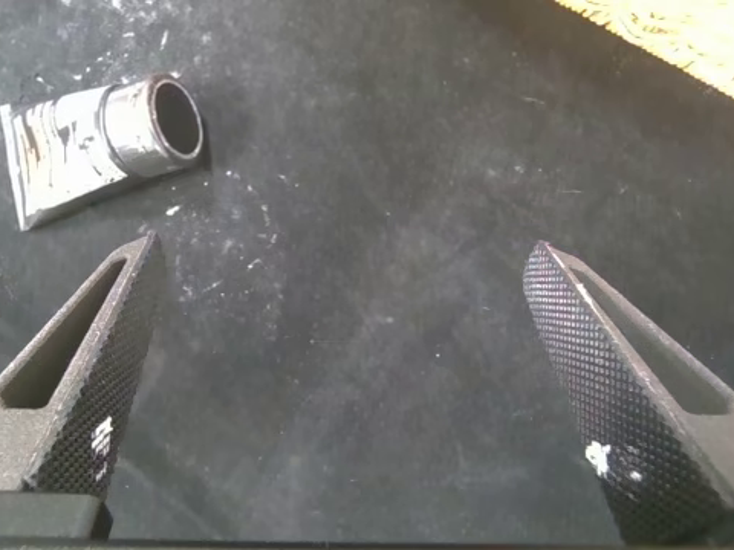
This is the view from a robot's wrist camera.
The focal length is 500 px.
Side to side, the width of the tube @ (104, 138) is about 2.0 inches.
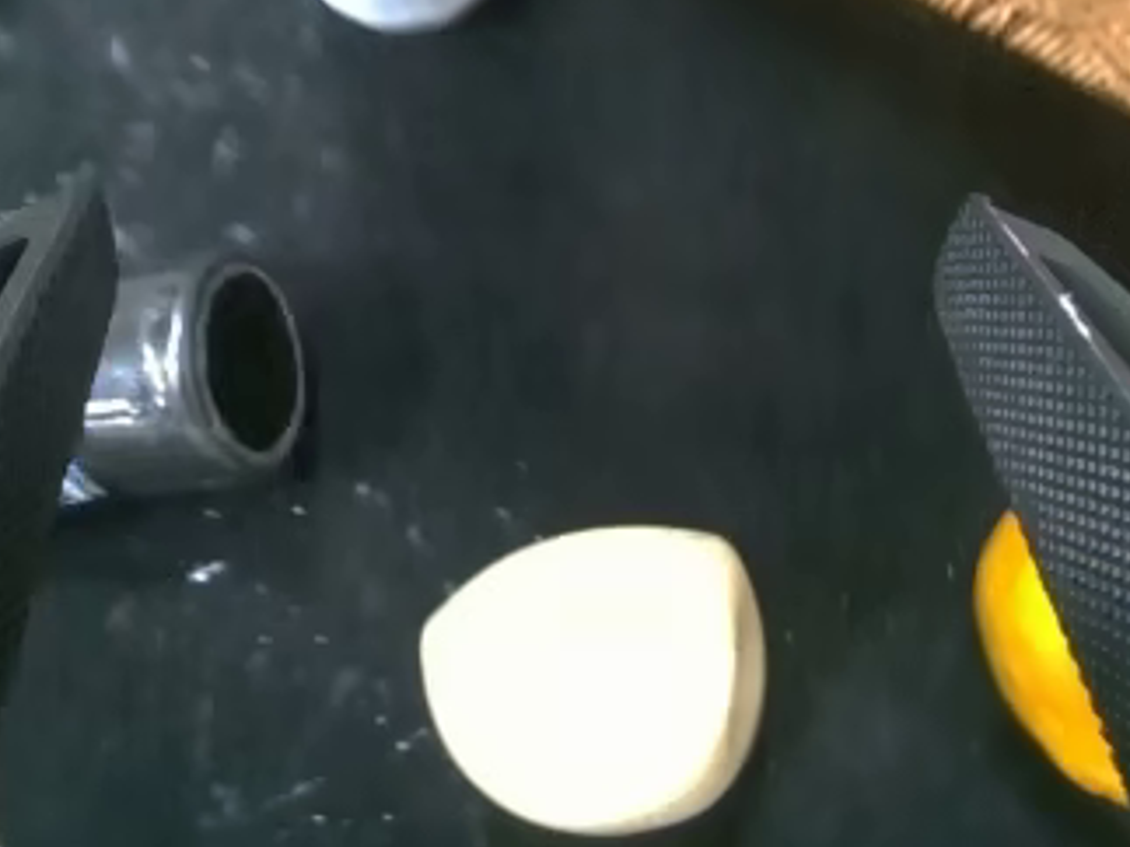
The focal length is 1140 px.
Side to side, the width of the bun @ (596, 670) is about 2.4 inches.
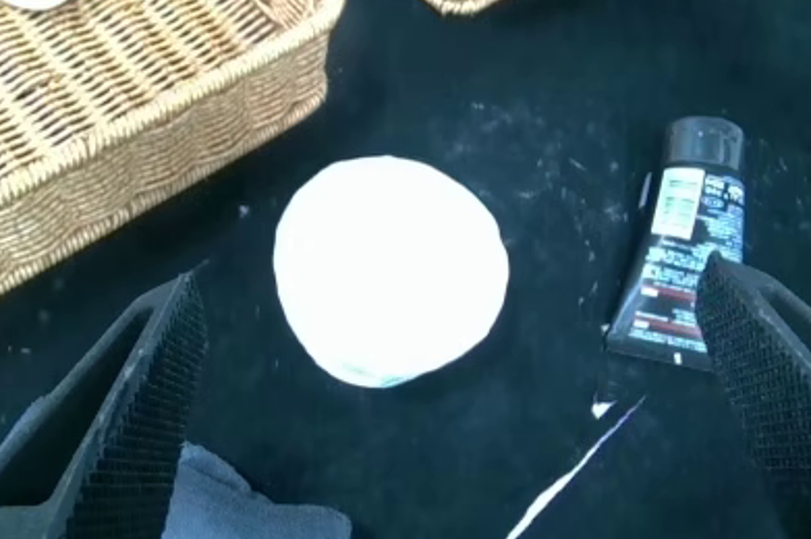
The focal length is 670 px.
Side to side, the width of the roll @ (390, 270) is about 4.1 inches.
